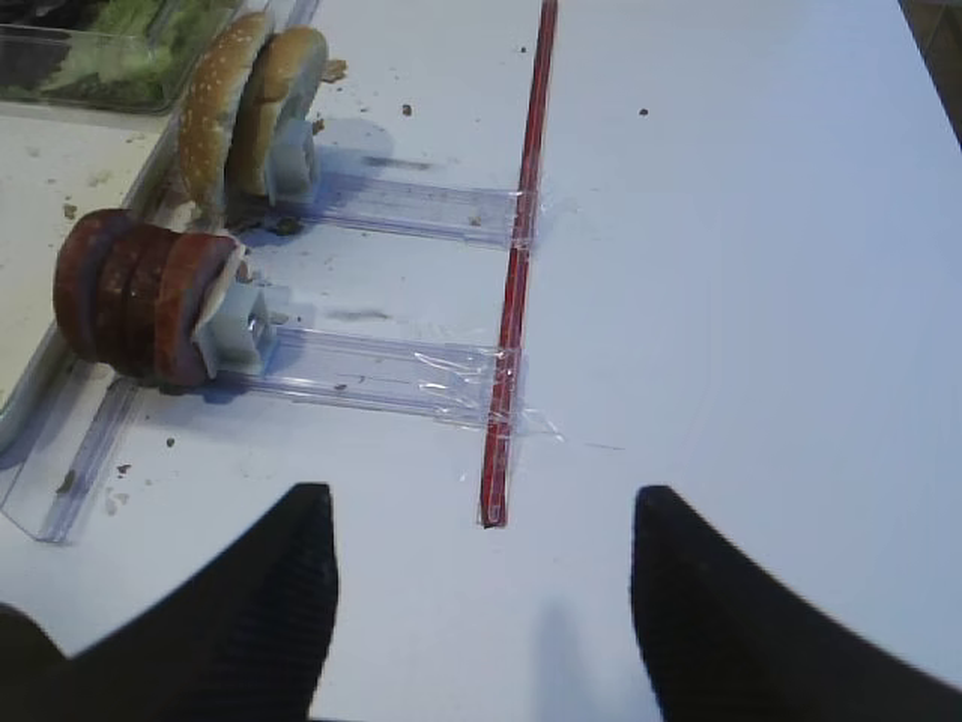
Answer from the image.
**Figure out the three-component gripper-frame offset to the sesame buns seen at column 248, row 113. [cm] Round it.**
left by 10 cm / up by 5 cm / forward by 24 cm

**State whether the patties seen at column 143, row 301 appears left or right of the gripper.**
left

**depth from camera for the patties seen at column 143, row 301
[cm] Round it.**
28 cm

